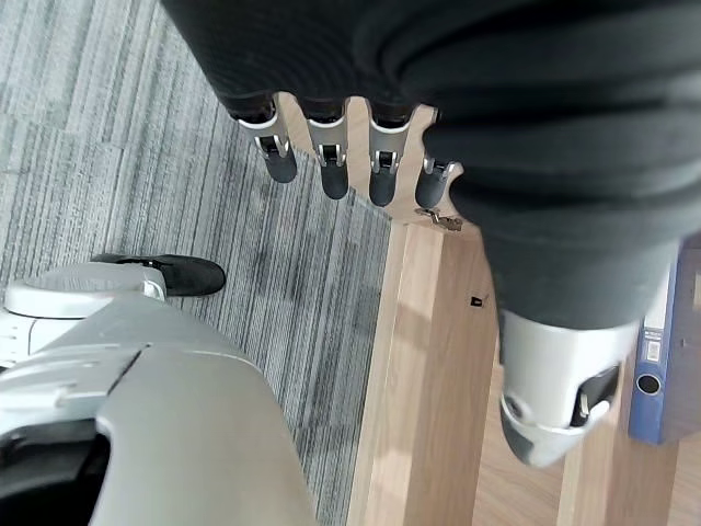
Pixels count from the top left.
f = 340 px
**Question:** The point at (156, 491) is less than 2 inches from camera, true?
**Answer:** no

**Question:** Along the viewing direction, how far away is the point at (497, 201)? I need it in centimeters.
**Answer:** Around 6.0 centimeters.

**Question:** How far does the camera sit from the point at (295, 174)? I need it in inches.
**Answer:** About 6.7 inches from the camera.

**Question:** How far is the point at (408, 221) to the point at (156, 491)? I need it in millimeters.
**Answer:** Looks like 681 millimeters.

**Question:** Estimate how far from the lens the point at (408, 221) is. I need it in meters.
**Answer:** I'd say 0.723 meters.

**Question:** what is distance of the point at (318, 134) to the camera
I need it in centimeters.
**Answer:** I'd estimate 14.1 centimeters.

